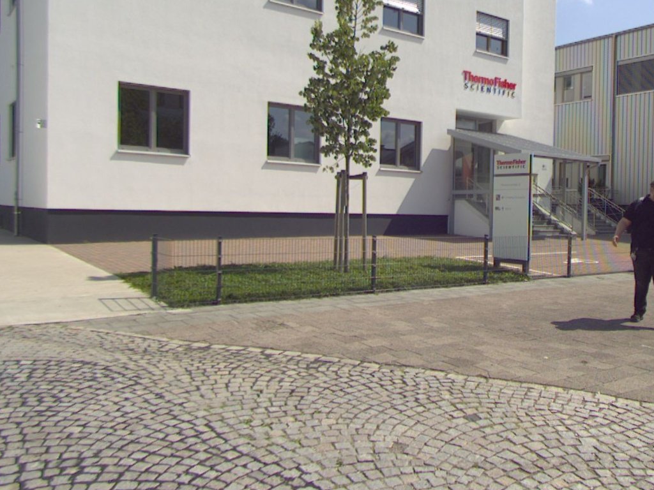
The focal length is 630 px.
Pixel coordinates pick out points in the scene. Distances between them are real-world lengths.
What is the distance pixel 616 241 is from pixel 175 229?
1316 centimetres

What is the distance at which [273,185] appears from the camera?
1983 cm

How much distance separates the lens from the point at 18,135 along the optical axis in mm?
20821

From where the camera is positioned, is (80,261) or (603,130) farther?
(603,130)

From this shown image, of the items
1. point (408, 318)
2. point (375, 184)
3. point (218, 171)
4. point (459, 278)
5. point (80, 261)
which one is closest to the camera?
point (408, 318)

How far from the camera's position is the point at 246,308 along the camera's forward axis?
851 centimetres

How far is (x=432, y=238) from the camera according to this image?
816 inches

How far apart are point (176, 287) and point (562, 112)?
3041cm

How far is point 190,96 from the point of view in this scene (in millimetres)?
18373

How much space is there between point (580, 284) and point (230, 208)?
11.0 metres

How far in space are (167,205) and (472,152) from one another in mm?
14410

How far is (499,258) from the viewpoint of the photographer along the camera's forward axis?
1301cm

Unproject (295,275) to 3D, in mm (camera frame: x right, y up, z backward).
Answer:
(-490, -499, -10787)

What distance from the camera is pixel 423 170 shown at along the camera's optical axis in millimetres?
22756

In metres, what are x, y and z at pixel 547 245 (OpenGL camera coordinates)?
(6.97, -0.04, -19.29)

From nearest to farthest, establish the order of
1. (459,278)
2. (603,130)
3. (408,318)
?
(408,318)
(459,278)
(603,130)

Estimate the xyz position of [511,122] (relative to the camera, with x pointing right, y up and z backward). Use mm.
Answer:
(7983, 5095, -26454)

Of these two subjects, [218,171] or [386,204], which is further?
[386,204]

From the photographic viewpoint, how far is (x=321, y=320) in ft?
25.3

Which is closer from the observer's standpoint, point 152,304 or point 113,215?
point 152,304

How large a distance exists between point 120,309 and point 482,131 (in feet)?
60.4

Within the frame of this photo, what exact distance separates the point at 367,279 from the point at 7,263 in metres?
6.99

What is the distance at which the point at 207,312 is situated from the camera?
827cm
